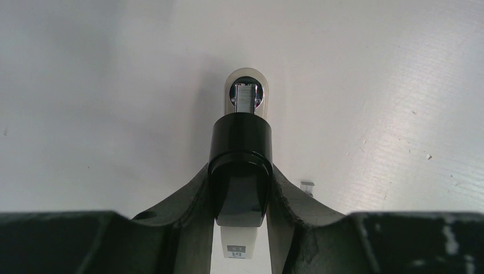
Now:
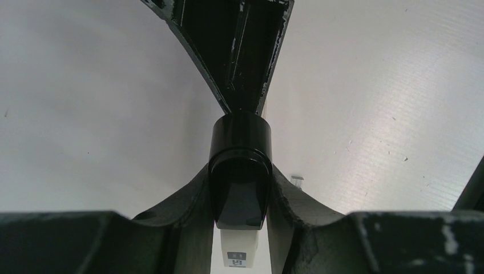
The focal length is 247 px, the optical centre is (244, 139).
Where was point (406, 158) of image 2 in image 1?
[430, 157]
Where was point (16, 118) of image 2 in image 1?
[15, 135]
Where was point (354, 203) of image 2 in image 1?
[371, 208]
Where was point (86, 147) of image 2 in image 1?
[86, 161]
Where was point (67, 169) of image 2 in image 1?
[69, 184]
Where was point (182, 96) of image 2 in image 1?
[178, 103]
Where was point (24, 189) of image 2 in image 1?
[30, 206]
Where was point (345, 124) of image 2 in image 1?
[357, 122]
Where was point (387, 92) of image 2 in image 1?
[405, 84]
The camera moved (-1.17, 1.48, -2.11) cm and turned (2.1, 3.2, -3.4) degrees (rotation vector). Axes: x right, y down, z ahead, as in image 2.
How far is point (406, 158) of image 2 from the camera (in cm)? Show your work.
In image 1: (430, 157)
Lens distortion: small
With the camera's turn undone = (430, 157) rotated by (-2.1, -3.2, 3.4) degrees = (408, 175)
Parallax in y = 175 − 158 = 17 px
Pixels from centre = 175 − 139 = 36 px
Depth = (focal length × move down − pixels from centre × move ahead) / parallax = (247 × 1.48 − 36 × (-2.11)) / 17 = (365.56 − (-75.96)) / 17 = 441.52 / 17 = 26.0 cm
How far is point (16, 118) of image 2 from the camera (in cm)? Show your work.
In image 1: (15, 135)
Lens distortion: small
With the camera's turn undone = (15, 135) rotated by (-2.1, -3.2, 3.4) degrees = (-11, 129)
Parallax in x = -11 − 16 = -27 px
Pixels from centre = -11 − 244 = -255 px
Depth = (focal length × move right − pixels from centre × move ahead) / parallax = (247 × (-1.17) − (-255) × (-2.11)) / (-27) = (-288.99 − 538.05) / (-27) = -827.04 / (-27) = 30.6 cm
